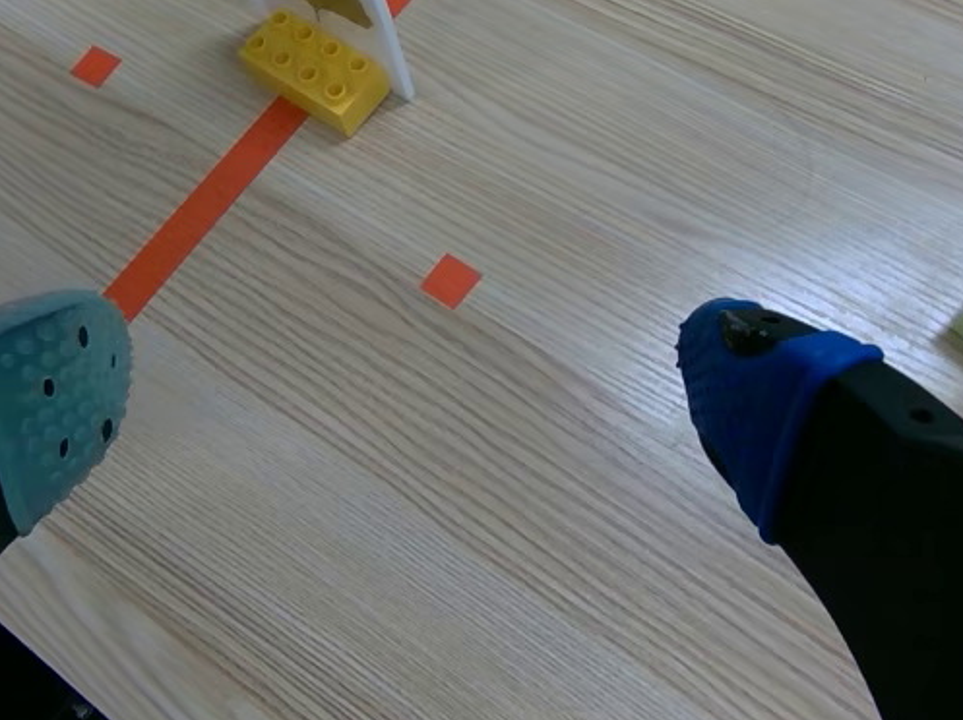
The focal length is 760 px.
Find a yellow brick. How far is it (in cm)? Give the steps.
Position in the image: (293, 57)
Edges: (256, 32), (374, 106)
Apparent size = √((374 - 256)² + (106 - 32)²) = 139 px
True size ≈ 6.6 cm
Distance from the camera = focal length × true size / apparent size = 760 × 6.6 / 139 = 36.1 cm
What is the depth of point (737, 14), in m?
0.382
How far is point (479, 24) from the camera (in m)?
0.387
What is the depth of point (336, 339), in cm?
32.4
